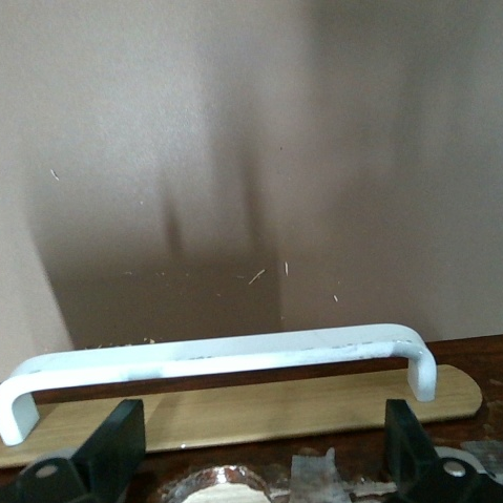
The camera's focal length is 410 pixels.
How much lateral travel brings the tool tip in line with the handle at x=214, y=356, in cm?
left 1.8

Camera distance of the handle at x=214, y=356, in cm? Number only.
15.2

